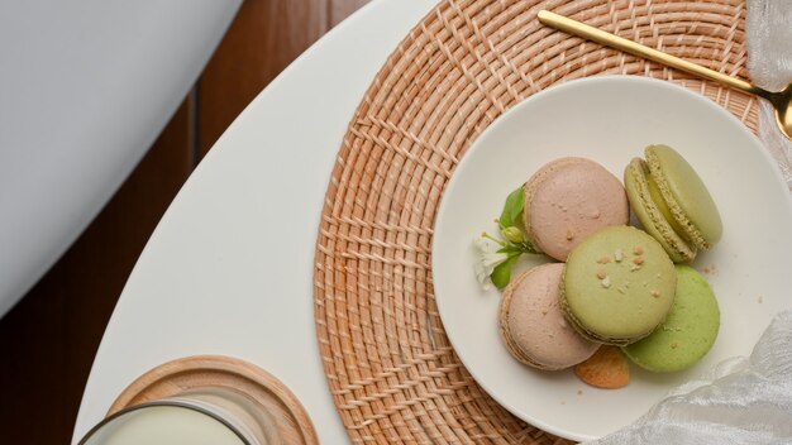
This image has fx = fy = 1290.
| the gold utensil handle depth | 53 cm |
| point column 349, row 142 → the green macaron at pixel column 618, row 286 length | 13 cm |
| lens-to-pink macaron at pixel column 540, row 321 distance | 52 cm |
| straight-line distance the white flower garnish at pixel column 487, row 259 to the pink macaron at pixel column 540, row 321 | 3 cm |
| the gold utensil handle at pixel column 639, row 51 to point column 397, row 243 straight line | 13 cm |
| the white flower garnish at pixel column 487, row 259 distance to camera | 53 cm |
